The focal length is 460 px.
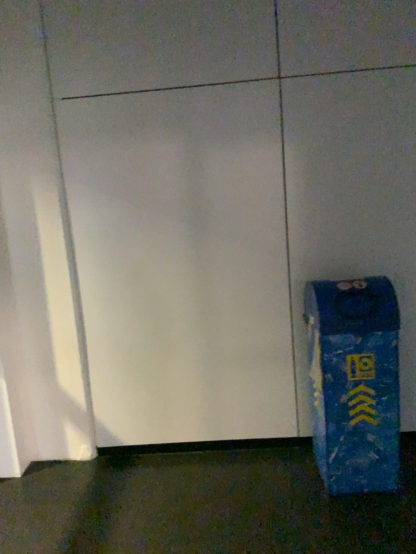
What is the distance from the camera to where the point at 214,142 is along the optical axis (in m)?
2.56

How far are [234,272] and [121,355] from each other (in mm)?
843

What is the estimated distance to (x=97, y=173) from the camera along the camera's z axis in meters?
2.61

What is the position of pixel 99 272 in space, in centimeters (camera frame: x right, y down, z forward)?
(-63, 1, 270)

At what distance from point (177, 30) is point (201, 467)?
2.48 m

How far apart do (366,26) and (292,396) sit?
2.10 meters

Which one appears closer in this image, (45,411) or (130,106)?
(130,106)

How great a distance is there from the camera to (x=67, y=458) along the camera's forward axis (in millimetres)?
2855

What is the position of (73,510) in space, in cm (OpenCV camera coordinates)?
(-68, 123, 236)

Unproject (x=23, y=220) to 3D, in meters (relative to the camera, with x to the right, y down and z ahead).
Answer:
(-1.05, -0.29, 2.65)

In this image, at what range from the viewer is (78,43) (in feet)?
8.22

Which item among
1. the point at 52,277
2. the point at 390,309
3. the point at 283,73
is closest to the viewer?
the point at 390,309

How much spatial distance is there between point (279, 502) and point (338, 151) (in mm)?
1865

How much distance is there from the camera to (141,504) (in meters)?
2.36

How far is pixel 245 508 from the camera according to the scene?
2.28 m

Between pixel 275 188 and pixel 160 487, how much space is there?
1.76 m

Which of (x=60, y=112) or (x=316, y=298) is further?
(x=60, y=112)

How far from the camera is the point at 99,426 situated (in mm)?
2840

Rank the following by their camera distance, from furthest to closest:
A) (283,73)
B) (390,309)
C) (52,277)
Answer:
(52,277), (283,73), (390,309)

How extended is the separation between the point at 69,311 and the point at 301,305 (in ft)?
4.43

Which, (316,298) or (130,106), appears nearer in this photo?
(316,298)

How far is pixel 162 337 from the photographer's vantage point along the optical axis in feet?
9.01

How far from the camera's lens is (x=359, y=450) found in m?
2.29
